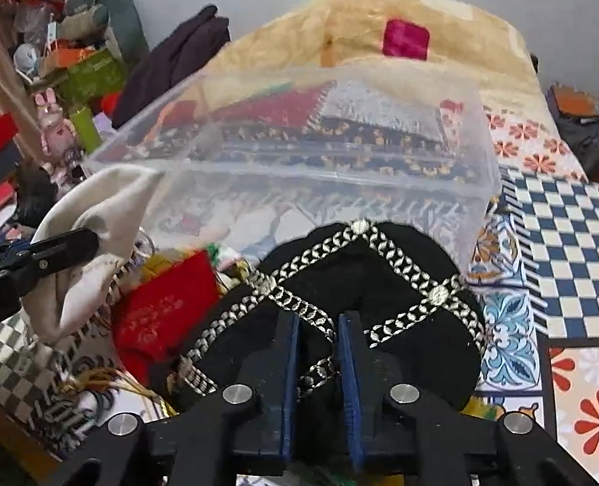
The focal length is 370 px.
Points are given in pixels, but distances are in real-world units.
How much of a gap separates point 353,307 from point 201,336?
62 millimetres

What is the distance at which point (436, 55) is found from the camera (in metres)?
0.579

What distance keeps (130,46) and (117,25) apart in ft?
0.437

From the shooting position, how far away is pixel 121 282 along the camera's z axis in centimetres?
22.2

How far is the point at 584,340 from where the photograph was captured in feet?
0.525

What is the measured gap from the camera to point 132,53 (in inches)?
59.04

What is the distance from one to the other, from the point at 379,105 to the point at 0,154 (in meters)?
1.235

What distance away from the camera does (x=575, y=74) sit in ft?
3.681

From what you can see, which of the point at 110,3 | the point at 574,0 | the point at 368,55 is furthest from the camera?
the point at 110,3

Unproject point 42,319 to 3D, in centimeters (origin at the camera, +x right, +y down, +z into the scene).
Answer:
(-13.9, 4.2, 16.1)

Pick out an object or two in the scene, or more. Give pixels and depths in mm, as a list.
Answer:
- black cap (384, 280): 138 mm

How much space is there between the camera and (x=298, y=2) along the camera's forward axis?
130.1 cm

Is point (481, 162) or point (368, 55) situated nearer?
point (481, 162)

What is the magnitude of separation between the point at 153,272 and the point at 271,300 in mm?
112

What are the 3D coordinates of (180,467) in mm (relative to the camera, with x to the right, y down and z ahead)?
(-22, 41, 56)

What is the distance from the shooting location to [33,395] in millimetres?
178

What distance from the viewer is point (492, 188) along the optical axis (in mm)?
148

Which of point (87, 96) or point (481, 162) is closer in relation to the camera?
point (481, 162)
